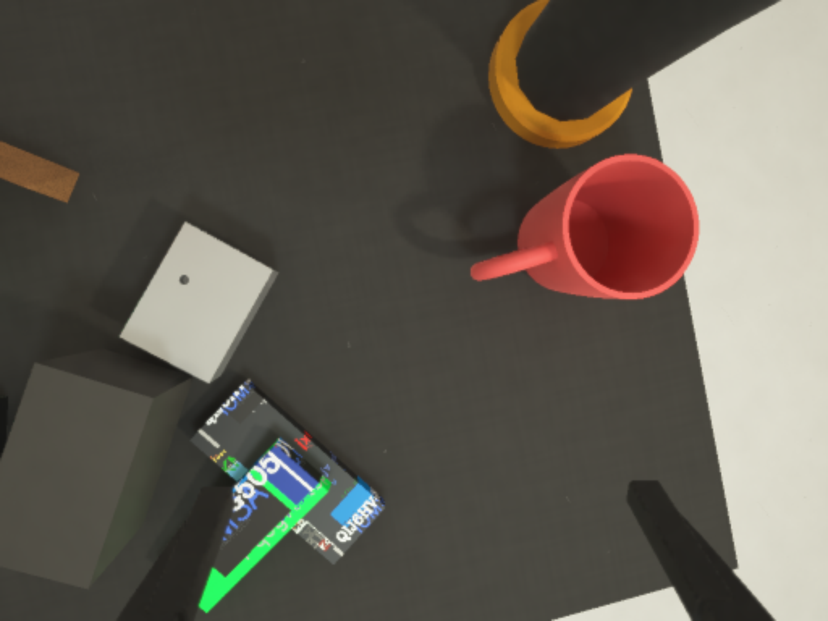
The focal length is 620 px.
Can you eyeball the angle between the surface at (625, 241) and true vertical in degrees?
4

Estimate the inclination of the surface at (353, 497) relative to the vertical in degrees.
90

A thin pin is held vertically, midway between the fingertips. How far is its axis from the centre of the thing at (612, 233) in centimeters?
15.2

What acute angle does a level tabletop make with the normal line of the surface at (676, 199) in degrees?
1

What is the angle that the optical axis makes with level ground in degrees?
83

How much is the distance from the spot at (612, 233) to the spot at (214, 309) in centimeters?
25.0

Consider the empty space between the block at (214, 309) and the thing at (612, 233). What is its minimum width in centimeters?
11.1

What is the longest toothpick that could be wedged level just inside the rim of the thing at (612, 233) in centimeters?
6.7

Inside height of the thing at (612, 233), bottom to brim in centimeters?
9.0

